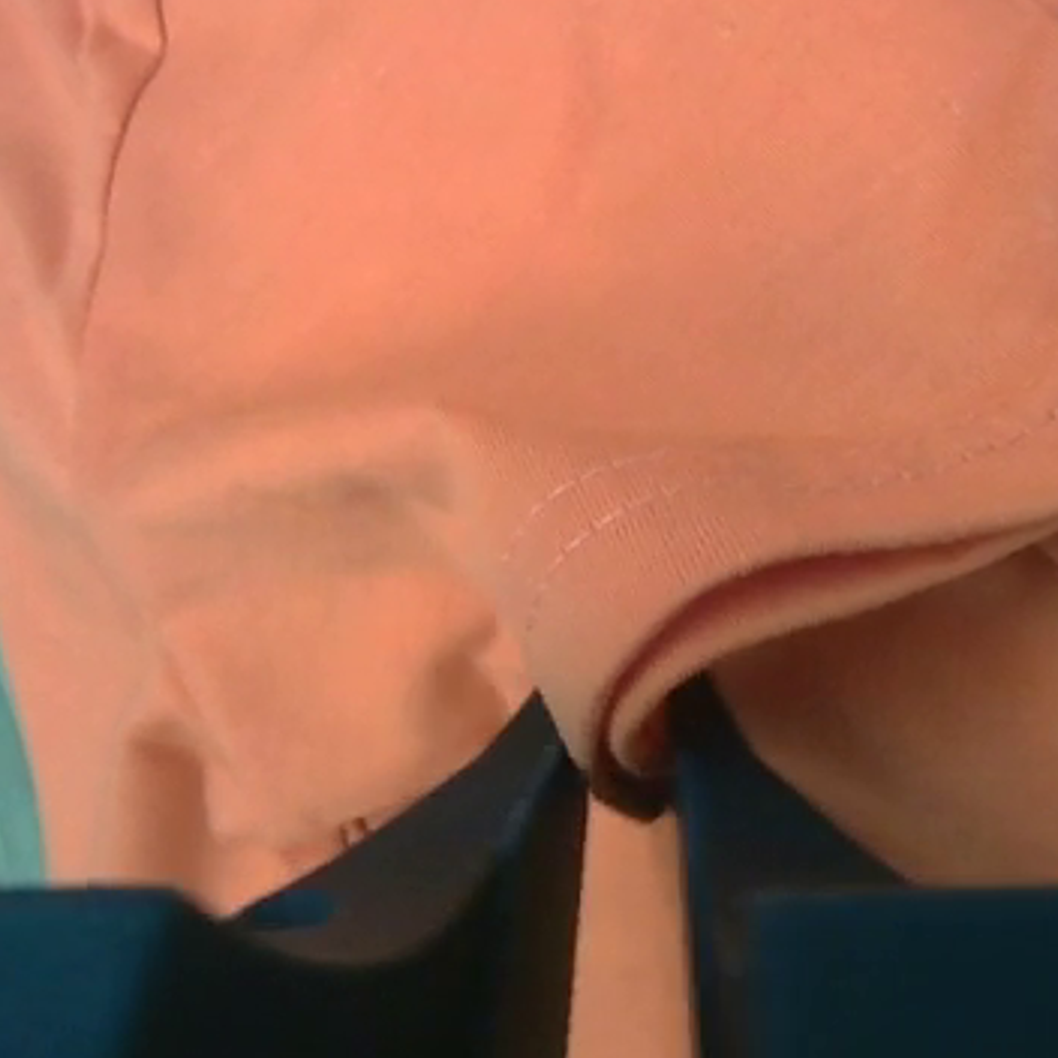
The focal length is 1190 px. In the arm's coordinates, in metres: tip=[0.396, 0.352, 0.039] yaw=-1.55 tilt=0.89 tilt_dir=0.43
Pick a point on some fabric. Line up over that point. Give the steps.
Fabric: at (593, 256)
Going straight down, the gripper lands at: (655, 680)
Offset right in the picture ≈ -0.007 m
Offset up in the picture ≈ 0.055 m
Picture right, in the arm's axes = (cos(yaw), sin(yaw)) = (cos(-1.55), sin(-1.55)) = (0.021, -1.000)
Picture up, in the arm's axes = (-sin(yaw), cos(yaw)) = (1.000, 0.021)
Move = offset right × picture right + offset up × picture up = -0.007 × (0.021, -1.000) + 0.055 × (1.000, 0.021) = (0.055, 0.008) m
New position = tip + move = (0.396, 0.352) + (0.055, 0.008) = (0.451, 0.360) m
Distance to move = √(0.055² + 0.008²) = 0.056 m
Lined up already (within 0.02 m)? 0.056 ≥ 0.02, so no
